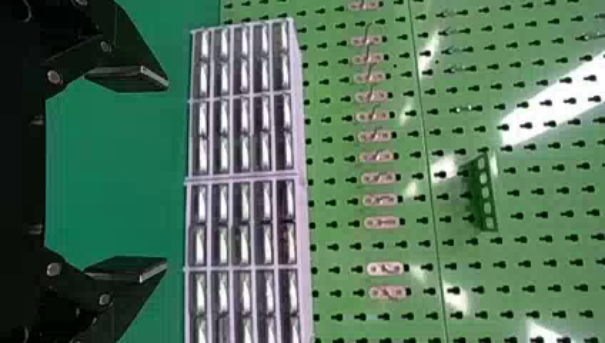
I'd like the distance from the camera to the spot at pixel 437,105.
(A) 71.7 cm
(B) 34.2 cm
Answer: (A)
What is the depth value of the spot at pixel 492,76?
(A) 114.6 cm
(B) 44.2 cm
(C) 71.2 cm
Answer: (C)
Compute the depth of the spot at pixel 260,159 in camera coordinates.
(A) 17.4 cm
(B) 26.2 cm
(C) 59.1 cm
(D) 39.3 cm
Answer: (C)
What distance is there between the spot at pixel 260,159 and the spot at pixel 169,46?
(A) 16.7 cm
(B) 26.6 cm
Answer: (B)
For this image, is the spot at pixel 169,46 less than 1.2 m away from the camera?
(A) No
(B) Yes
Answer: (B)
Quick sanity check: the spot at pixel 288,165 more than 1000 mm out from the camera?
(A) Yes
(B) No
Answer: (B)
